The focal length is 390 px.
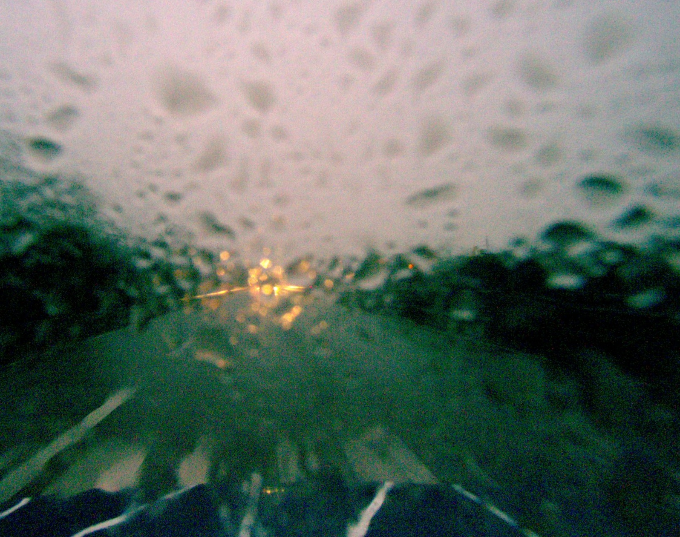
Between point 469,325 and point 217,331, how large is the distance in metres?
8.51

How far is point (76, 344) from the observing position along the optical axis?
1075 centimetres

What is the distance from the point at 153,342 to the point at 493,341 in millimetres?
9609

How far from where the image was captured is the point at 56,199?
17954 millimetres

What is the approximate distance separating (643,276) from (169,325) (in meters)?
26.2

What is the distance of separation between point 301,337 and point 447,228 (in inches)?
361

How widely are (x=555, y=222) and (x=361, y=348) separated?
725 cm

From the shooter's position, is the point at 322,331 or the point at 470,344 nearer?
the point at 470,344

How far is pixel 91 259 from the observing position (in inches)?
867

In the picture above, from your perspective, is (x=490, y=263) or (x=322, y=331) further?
(x=490, y=263)

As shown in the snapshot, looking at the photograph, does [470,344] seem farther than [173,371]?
Yes

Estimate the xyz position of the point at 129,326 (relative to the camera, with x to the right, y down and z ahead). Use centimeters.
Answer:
(-948, 259, 1586)

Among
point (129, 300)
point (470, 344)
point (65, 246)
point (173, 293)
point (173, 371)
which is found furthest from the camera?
point (173, 293)

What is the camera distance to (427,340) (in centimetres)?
1141

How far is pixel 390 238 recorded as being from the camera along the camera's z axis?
12.0 feet

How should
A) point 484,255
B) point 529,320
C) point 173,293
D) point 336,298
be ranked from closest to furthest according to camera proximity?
point 529,320, point 336,298, point 173,293, point 484,255

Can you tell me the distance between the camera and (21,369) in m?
7.24

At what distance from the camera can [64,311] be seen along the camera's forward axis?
16.4 meters

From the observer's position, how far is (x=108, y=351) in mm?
9636

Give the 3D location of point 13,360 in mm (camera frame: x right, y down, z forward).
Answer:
(-8434, 2362, 8461)

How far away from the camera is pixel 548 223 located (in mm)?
3065

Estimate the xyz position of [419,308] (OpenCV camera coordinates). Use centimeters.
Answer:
(292, 160, 1621)

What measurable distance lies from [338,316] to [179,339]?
9.05 m
